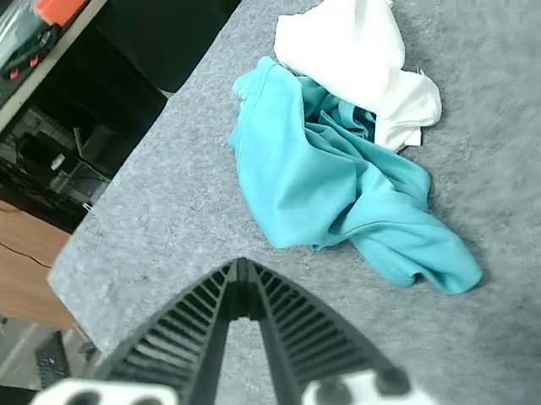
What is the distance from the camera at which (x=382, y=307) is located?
244 mm

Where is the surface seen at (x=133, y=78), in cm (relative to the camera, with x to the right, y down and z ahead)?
(-35.5, -32.7, 99.9)

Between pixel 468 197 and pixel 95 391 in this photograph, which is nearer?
pixel 95 391

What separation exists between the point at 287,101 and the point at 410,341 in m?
0.183

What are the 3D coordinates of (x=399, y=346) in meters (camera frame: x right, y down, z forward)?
(0.077, 0.085, 0.228)

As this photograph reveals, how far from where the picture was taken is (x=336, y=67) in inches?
11.68

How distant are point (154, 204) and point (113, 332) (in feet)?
0.431

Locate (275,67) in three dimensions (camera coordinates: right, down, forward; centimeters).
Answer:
(0.5, -11.6, 32.6)

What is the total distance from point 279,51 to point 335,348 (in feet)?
1.112

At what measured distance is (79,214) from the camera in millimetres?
1524

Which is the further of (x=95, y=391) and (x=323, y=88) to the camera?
(x=323, y=88)

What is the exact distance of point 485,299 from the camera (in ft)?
0.721

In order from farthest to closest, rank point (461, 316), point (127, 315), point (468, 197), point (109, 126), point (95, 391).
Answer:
1. point (109, 126)
2. point (127, 315)
3. point (468, 197)
4. point (461, 316)
5. point (95, 391)

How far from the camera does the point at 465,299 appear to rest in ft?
0.735

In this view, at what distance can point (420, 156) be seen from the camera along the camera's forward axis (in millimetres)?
284

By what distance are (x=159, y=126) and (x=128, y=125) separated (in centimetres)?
63.8

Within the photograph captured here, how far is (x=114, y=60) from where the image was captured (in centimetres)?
94.8

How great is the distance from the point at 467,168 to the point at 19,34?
1.204 meters

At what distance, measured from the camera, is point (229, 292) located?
11.8 centimetres

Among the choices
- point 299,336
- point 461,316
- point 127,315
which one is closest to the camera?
point 299,336

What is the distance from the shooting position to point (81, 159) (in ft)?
4.679

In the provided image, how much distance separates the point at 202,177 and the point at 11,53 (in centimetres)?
91.6

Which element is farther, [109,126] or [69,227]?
[69,227]
